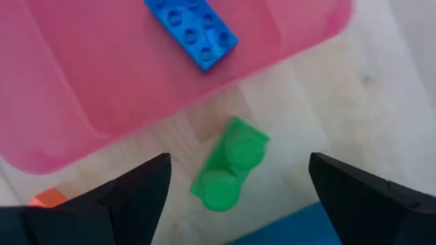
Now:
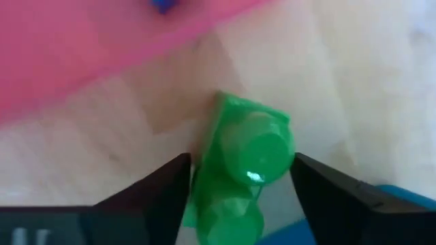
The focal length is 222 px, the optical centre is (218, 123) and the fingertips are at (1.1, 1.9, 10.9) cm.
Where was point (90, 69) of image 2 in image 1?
[168, 108]
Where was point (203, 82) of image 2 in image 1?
[227, 112]
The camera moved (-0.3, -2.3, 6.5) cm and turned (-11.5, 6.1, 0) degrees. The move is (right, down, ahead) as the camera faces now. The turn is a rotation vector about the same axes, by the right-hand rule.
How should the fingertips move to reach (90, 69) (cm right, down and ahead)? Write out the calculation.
Match in image 1: (168, 108)
Lens distortion: small
Corrected for the turn = (168, 108) rotated by (11.5, -6.1, 0) degrees = (140, 61)
Parallax in x = 140 - 90 = 50 px
Pixels from centre = 140 - 218 = -78 px
Depth = (focal length * move right - pixels from centre * move ahead) / parallax = (222 * (-0.3) - (-78) * 6.5) / 50 = (-66.6 - (-507)) / 50 = 440.4 / 50 = 8.8 cm
Right of the camera = (x - centre x) * depth / focal length = (90 - 218) * 8.8 / 222 = -5.1 cm
Down from the camera = (y - centre y) * depth / focal length = (69 - 123) * 8.8 / 222 = -2.1 cm
From the fingertips = (right, down, depth) - fingertips = (-5.1, -2.1, 8.8) - (1.1, 1.9, 10.9) = (-6.2, -4.0, -2.1) cm
Between the fingers? no
